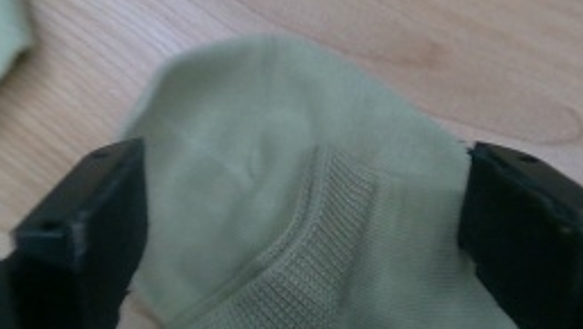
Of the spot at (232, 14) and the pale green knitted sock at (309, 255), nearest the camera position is the pale green knitted sock at (309, 255).
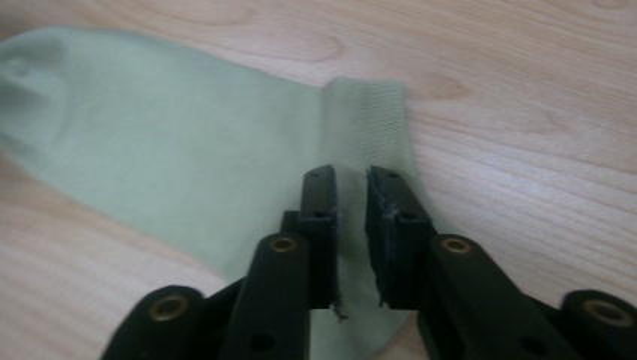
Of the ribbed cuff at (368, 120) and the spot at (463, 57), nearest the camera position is the ribbed cuff at (368, 120).
